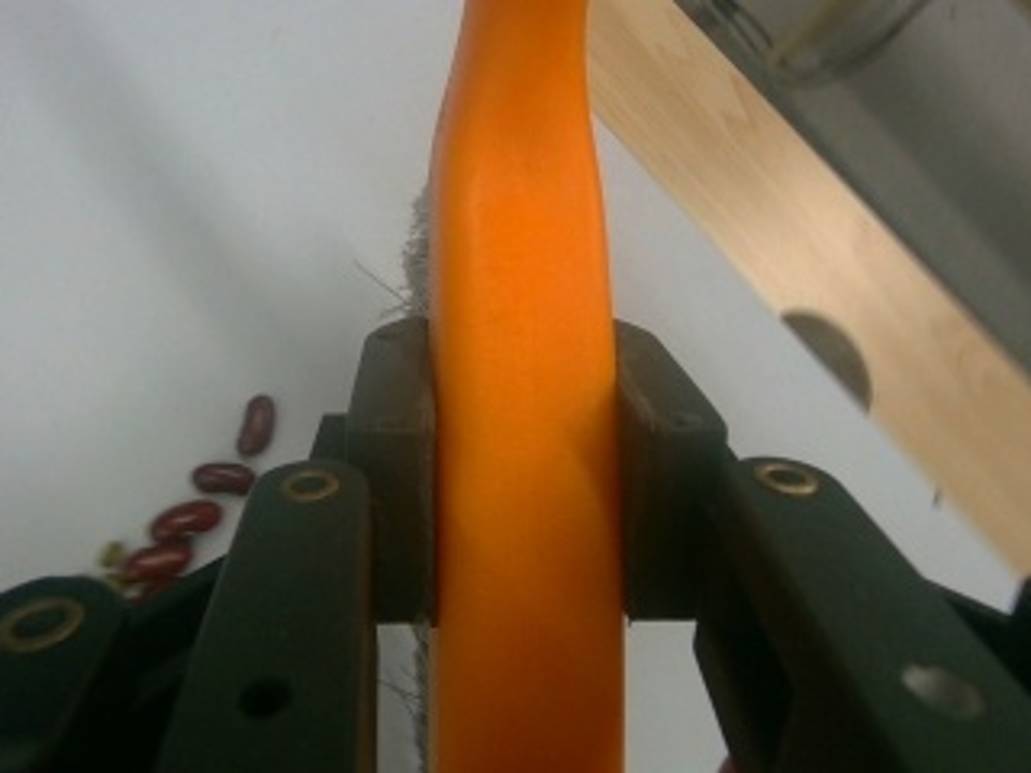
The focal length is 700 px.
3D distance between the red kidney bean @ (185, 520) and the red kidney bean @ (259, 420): 1 inch.
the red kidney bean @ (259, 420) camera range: 7 inches.
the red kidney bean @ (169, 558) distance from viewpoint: 6 inches.
